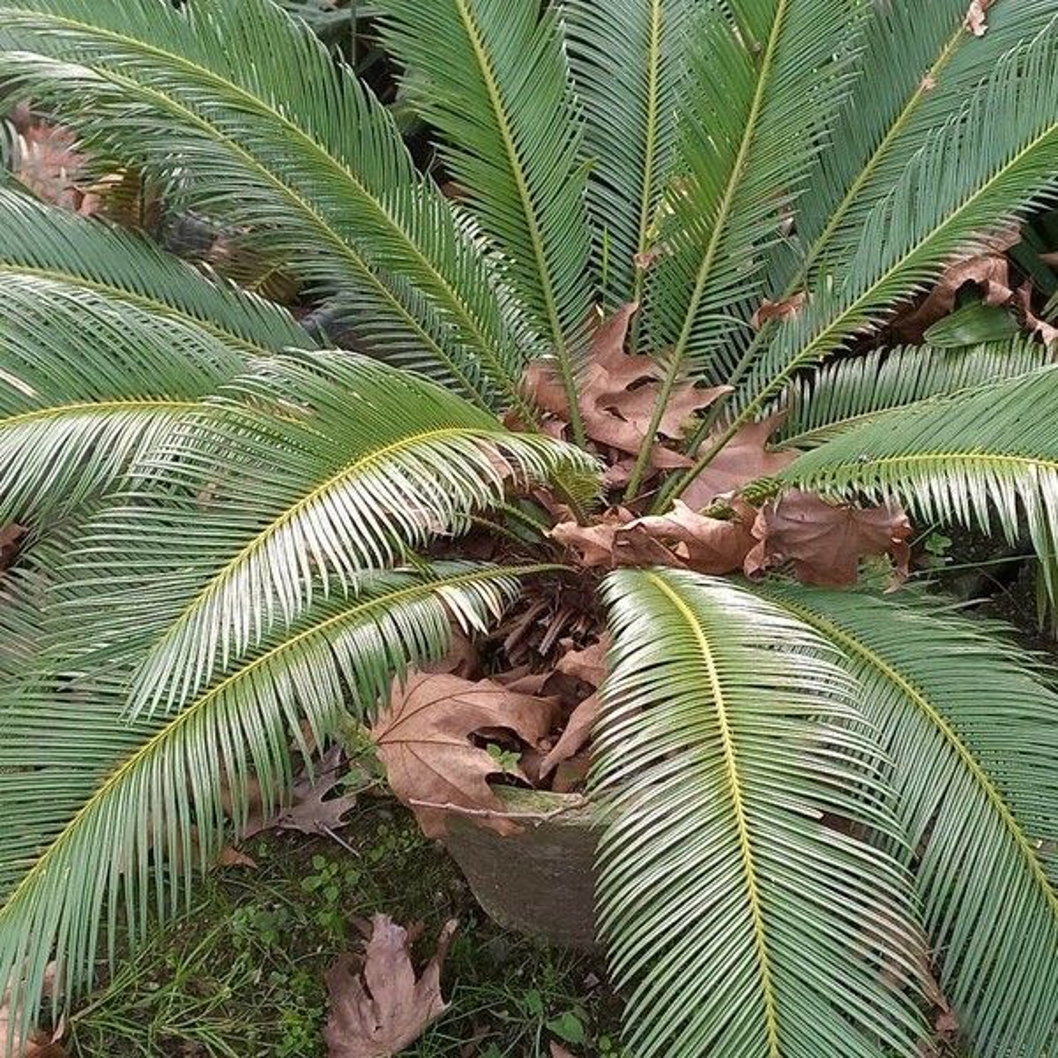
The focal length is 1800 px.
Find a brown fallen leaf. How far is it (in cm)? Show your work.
Pixel: (663, 538)
Endpoints: (554, 538), (752, 535)
Size in the image = √((752 − 554)² + (538 − 535)²) = 198 px
Real size ≈ 19.7 cm
Depth = focal length × real size ÷ size in the image = 1800 × 19.7 ÷ 198 = 179.1 cm
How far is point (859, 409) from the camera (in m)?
2.035
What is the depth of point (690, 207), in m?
1.981
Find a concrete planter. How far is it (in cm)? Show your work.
Pixel: (535, 866)
Endpoints: (498, 789), (589, 949)
Size in the image = √((589 − 498)² + (949 − 789)²) = 184 px
Real size ≈ 18.8 cm
Depth = focal length × real size ÷ size in the image = 1800 × 18.8 ÷ 184 = 183.9 cm
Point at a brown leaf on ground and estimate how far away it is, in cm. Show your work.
Pixel: (621, 395)
Endpoints: (535, 362), (686, 422)
Size in the image = √((686 − 535)² + (422 − 362)²) = 162 px
Real size ≈ 18.8 cm
Depth = focal length × real size ÷ size in the image = 1800 × 18.8 ÷ 162 = 208.9 cm
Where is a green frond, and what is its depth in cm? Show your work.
Pixel: (288, 506)
Endpoints: (66, 618), (478, 411)
Size in the image = √((478 − 66)² + (618 − 411)²) = 461 px
Real size ≈ 39.9 cm
Depth = focal length × real size ÷ size in the image = 1800 × 39.9 ÷ 461 = 155.8 cm
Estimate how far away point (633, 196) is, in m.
2.158
